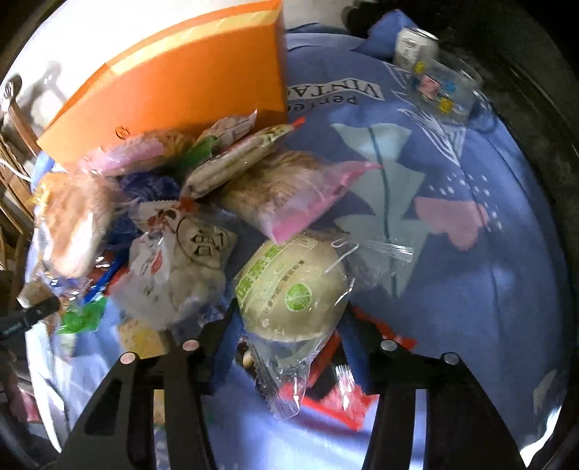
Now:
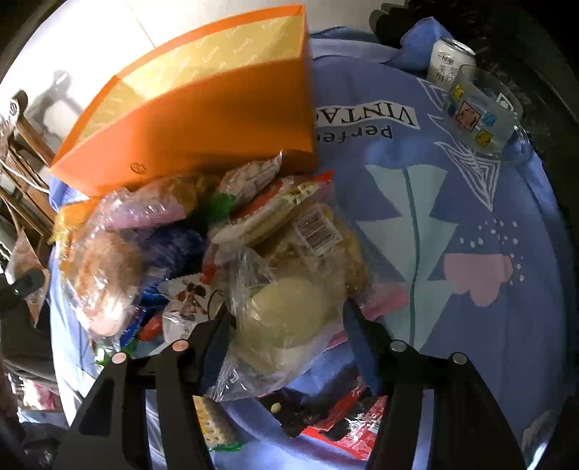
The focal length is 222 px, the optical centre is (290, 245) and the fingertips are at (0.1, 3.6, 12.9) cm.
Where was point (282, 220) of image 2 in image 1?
[257, 157]
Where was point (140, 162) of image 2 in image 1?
[125, 126]
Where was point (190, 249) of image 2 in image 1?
[164, 192]
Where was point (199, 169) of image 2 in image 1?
[177, 128]
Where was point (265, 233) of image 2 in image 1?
[242, 167]
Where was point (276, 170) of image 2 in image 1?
[251, 124]
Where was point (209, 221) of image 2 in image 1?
[185, 167]
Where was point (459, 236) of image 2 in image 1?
[428, 184]
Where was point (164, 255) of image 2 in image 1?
[139, 195]
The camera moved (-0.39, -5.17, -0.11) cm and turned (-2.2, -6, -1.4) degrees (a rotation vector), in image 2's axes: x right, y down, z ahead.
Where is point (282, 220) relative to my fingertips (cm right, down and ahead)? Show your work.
In image 1: (257, 157)
Lens distortion: too large to triangulate
Depth ~ 14.2 cm
Right of the camera = (x - centre x) * depth / focal length = (282 - 290) * 14.2 / 222 = -0.5 cm
Down from the camera = (y - centre y) * depth / focal length = (220 - 245) * 14.2 / 222 = -1.6 cm
Offset = (right, down, depth) - fingertips = (-0.5, -1.6, 14.2) - (0.1, 3.6, 12.9) = (-0.6, -5.2, 1.3) cm
Between the fingers? no
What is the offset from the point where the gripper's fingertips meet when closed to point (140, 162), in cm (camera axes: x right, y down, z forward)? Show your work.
In image 1: (125, 126)
Lens distortion: too large to triangulate
Depth ~ 17.3 cm
Right of the camera ~ -15.0 cm
Down from the camera ~ -8.3 cm
Offset = (right, down, depth) - fingertips = (-15.0, -8.3, 17.3) - (0.1, 3.6, 12.9) = (-15.1, -11.9, 4.4) cm
Between the fingers? no
